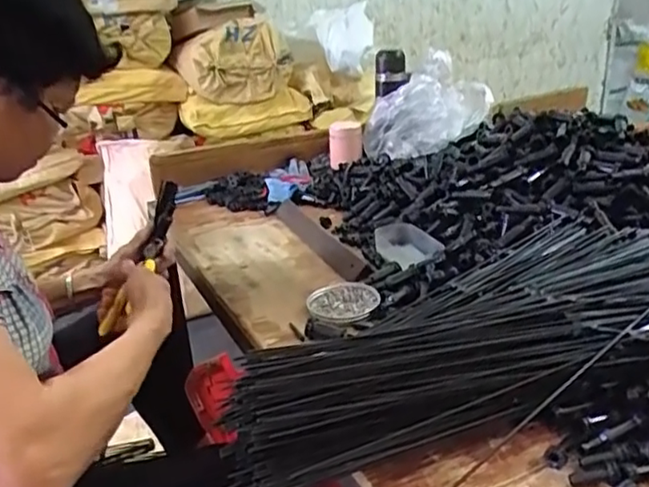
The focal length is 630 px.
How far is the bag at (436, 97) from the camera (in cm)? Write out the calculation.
Opposite edges: (363, 147), (452, 62)
Actual size: about 24.0 cm
Apparent size = sqrt((452 - 363)^2 + (147 - 62)^2) = 123 px
Distance = focal length * actual size / apparent size = 630 * 24.0 / 123 = 122.9 cm
